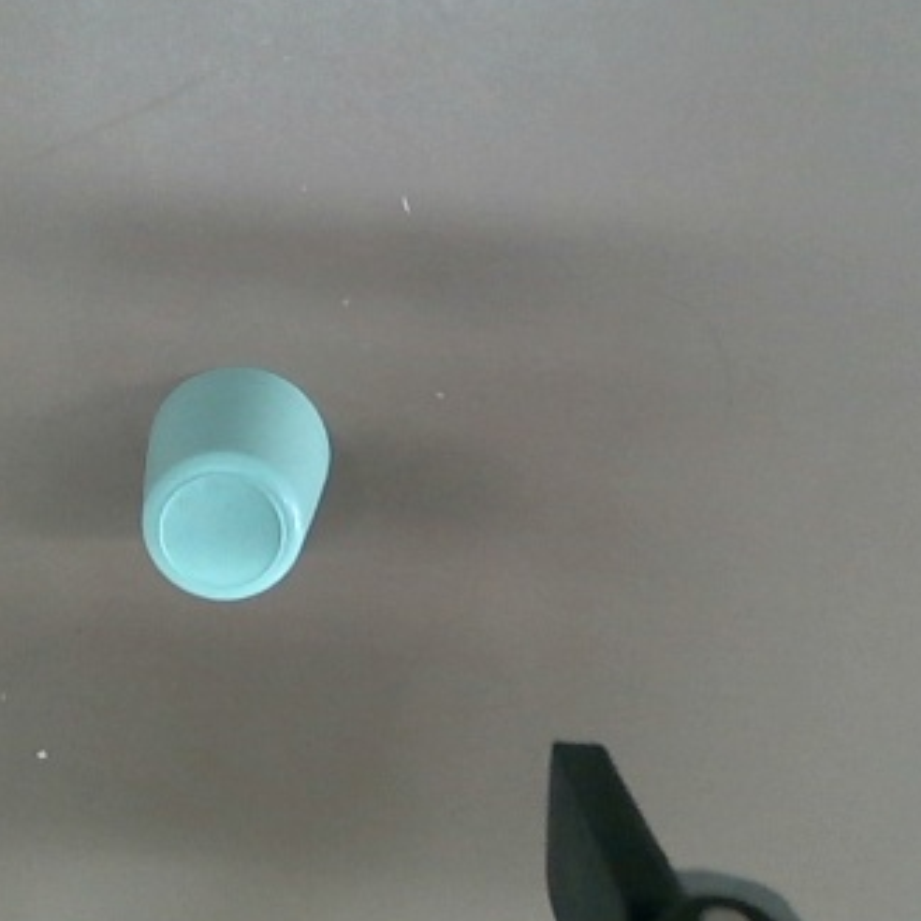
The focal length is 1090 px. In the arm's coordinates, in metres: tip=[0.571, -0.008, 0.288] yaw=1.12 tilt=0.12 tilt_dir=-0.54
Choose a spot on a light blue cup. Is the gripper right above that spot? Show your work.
Light blue cup: at (240, 445)
Spot straight below the gripper: (287, 350)
Gap right in the picture ~ -0.015 m
Gap up in the picture ~ -0.019 m
Picture right, in the arm's axes = (cos(yaw), sin(yaw)) = (cos(1.12), sin(1.12)) = (0.436, 0.900)
Picture up, in the arm's axes = (-sin(yaw), cos(yaw)) = (-0.900, 0.436)
Move = gap right * picture right + gap up * picture up = -0.015 * (0.436, 0.900) + (-0.019) * (-0.900, 0.436) = (0.011, -0.022) m
Goal = tip + move = (0.571, -0.008) + (0.011, -0.022) = (0.582, -0.030) m
Length of the move = sqrt(0.011**2 + (-0.022)**2) = 0.025 m
Lined up (within 0.02 m)? 0.025 >= 0.02, so no
